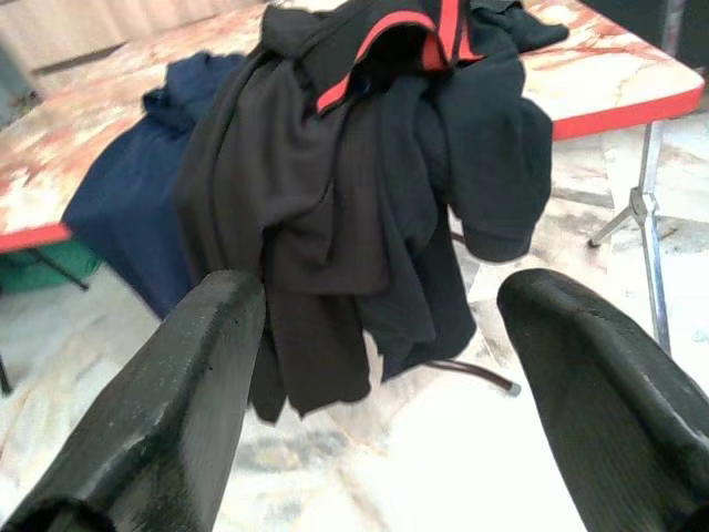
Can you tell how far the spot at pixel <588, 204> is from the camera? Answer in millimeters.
1287 millimeters.
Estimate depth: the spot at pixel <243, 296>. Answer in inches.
3.4 inches.
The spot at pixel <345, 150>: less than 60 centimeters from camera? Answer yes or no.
Yes.
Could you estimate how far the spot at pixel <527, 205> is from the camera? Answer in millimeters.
303 millimeters.
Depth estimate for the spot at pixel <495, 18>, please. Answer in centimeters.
41.3 centimeters.
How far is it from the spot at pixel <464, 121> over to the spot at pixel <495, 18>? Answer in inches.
7.6 inches.
